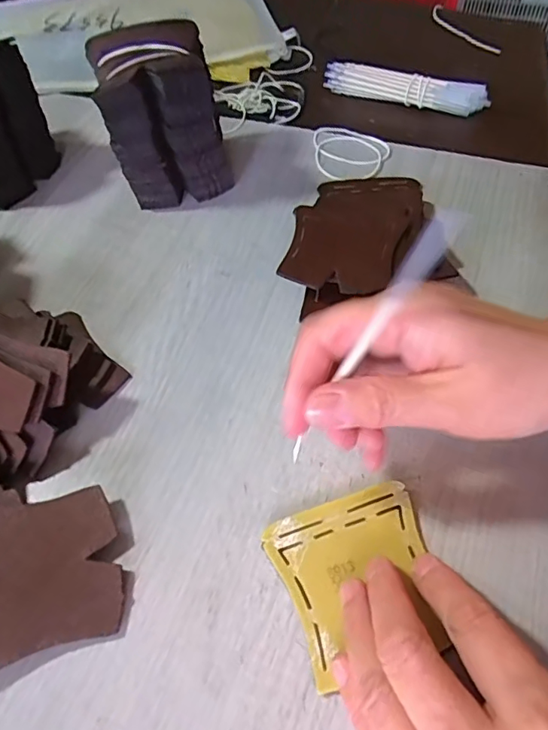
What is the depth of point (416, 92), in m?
0.458
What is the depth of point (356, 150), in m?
0.430
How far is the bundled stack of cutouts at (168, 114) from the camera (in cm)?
38.6
